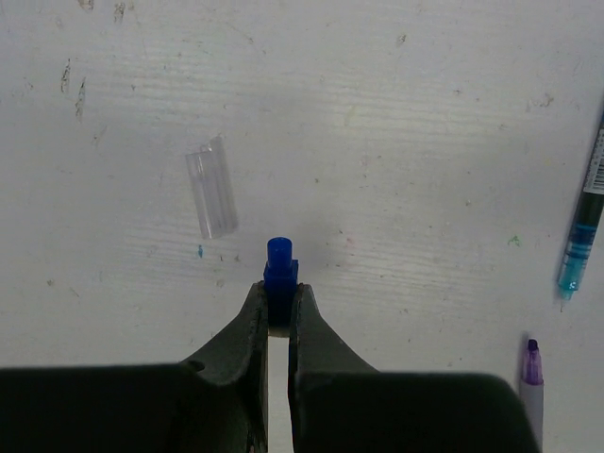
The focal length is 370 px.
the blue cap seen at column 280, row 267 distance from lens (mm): 135
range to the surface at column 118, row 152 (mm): 167
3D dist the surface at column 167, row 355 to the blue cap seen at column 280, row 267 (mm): 104
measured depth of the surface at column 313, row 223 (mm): 180
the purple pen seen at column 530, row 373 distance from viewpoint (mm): 199
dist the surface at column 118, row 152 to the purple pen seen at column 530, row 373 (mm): 240
